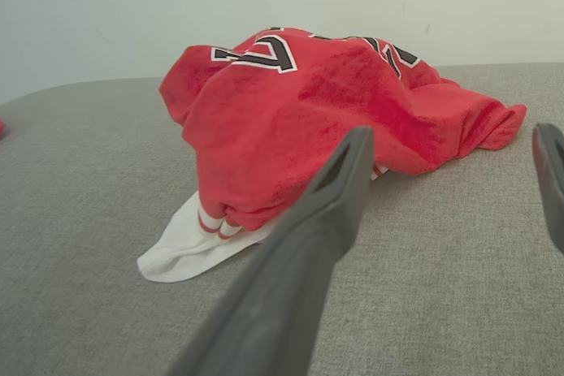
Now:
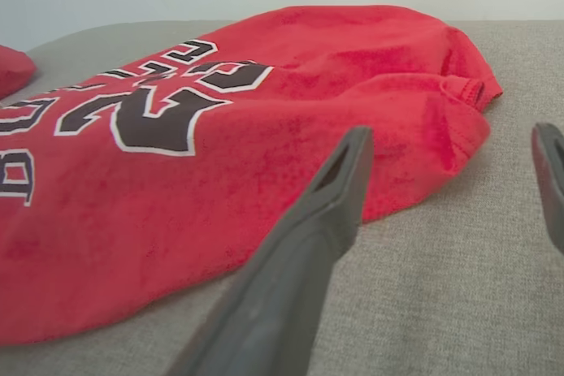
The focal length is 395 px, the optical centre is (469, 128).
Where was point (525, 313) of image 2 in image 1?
[432, 277]
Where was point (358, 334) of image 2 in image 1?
hidden
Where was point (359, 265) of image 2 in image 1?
hidden
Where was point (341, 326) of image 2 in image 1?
hidden
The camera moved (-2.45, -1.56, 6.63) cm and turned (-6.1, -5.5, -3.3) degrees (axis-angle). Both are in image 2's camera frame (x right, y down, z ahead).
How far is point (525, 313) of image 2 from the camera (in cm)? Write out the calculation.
Match in image 1: (432, 277)
Lens distortion: small
Without the rotation = (432, 277) rotated by (6.1, 5.5, 3.3) degrees = (464, 229)
Disparity in y = 229 - 313 = -84 px
Pixels from centre = 229 - 128 = 101 px
Depth = (focal length * move down - pixels from centre * move ahead) / disparity = (395 * (-1.56) - 101 * 6.63) / (-84) = (-616.2 - 669.63) / (-84) = -1285.83 / (-84) = 15.3 cm
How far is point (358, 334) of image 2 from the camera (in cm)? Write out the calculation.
Match in image 1: hidden, so can't triangulate
Estimated depth: about 15.1 cm
